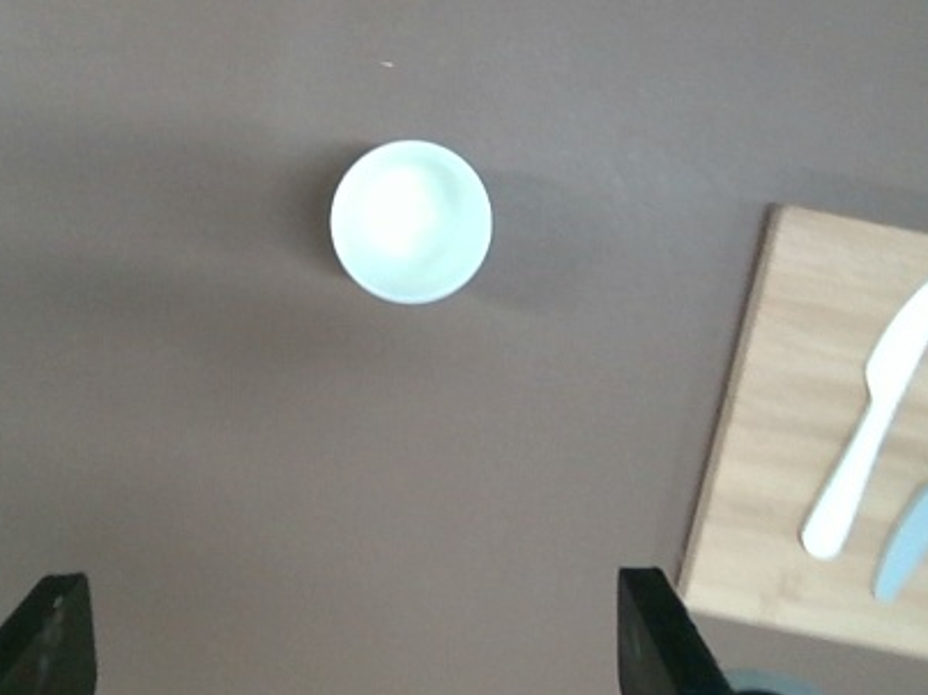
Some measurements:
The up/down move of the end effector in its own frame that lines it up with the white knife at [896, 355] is 3.1 centimetres down.
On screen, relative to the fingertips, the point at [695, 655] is lower.
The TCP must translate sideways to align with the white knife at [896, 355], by 28.3 centimetres right.
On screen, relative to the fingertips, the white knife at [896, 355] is higher.
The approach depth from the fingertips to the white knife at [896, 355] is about 32.5 centimetres.
